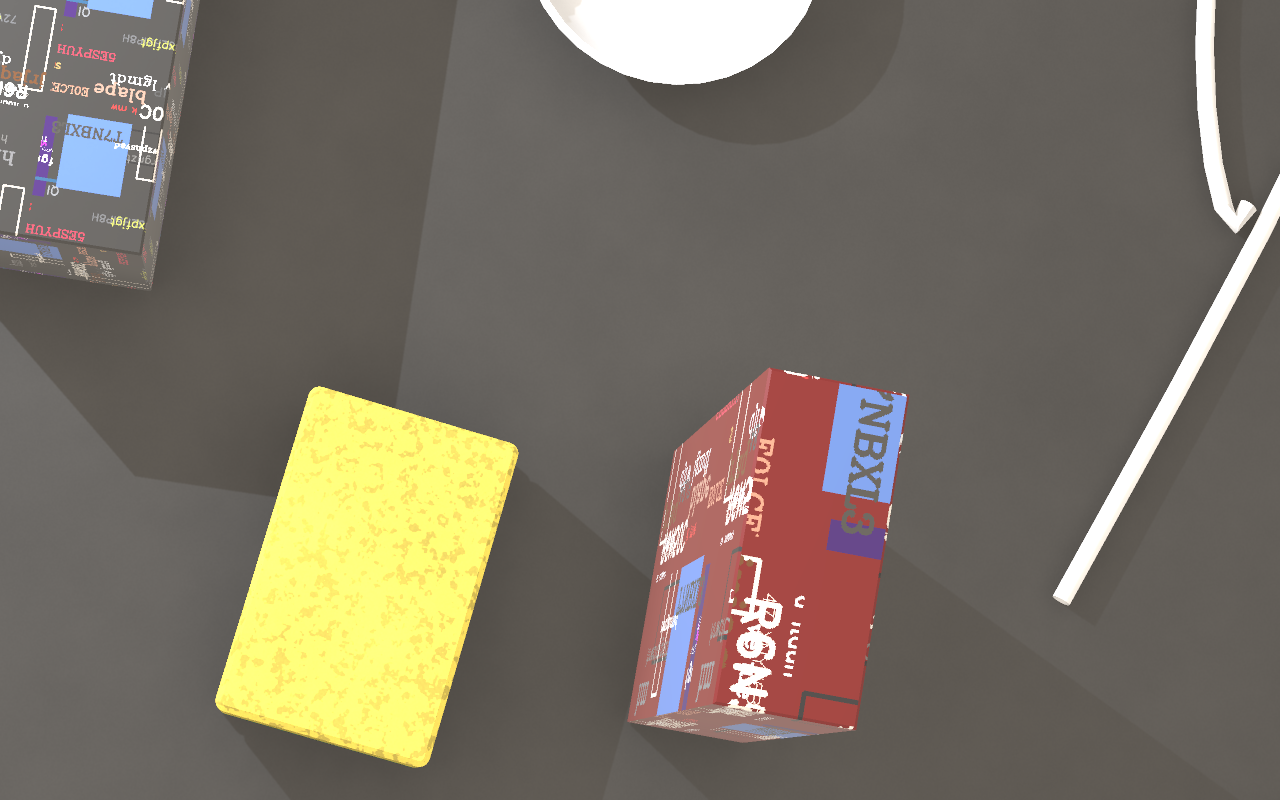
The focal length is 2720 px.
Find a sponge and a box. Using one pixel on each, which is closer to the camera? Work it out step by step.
Sponge: pixel (367, 578), depth ~ 89.4 cm
Box: pixel (771, 562), depth ~ 75.4 cm
Compare the depths: 75.4 < 89.4
Closer: box
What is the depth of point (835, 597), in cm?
75.5
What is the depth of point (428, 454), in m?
0.902
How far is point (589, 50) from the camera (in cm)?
94.7
